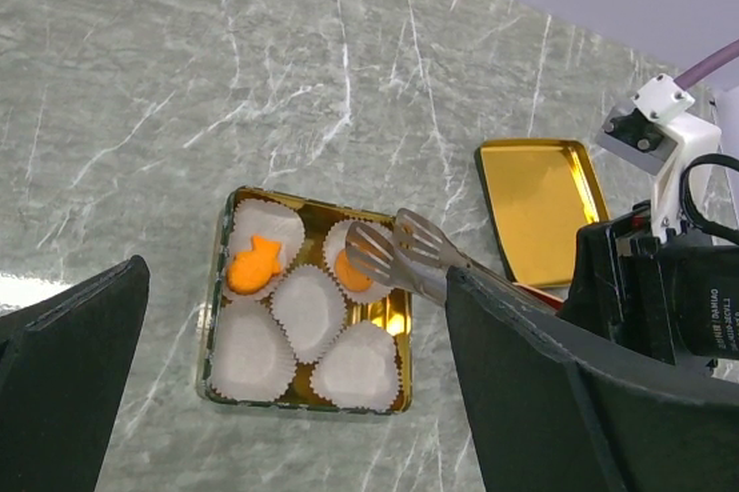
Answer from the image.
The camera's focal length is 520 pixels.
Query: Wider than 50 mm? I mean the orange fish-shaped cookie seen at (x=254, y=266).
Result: No
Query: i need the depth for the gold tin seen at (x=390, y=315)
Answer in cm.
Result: 47.3 cm
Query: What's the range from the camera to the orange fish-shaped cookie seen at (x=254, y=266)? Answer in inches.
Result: 17.5 in
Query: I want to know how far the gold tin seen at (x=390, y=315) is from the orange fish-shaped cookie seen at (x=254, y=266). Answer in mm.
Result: 132 mm
